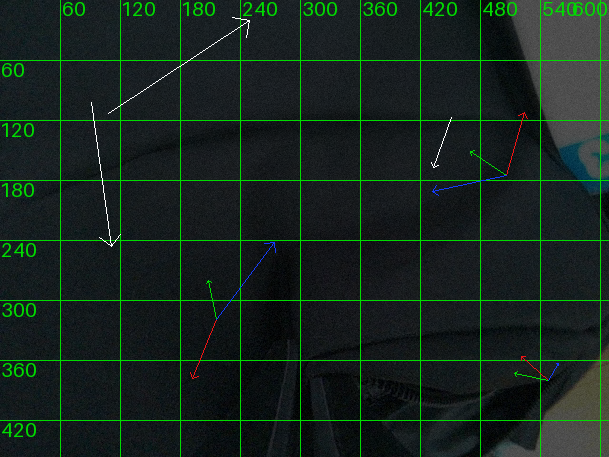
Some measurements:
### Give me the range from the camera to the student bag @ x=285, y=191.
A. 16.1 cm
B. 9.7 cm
A. 16.1 cm

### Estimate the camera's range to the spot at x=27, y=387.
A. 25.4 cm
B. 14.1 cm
B. 14.1 cm

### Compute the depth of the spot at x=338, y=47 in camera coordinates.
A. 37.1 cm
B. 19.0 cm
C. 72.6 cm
B. 19.0 cm

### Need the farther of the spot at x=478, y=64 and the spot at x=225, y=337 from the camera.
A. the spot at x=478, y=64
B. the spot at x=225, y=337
A. the spot at x=478, y=64

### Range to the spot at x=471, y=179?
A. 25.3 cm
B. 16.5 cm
B. 16.5 cm

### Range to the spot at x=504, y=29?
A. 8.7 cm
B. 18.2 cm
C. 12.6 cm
B. 18.2 cm

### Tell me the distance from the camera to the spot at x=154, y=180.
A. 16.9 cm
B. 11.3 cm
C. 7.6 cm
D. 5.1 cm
A. 16.9 cm

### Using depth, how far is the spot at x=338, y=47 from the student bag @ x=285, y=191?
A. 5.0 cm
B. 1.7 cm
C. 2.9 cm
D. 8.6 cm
D. 8.6 cm

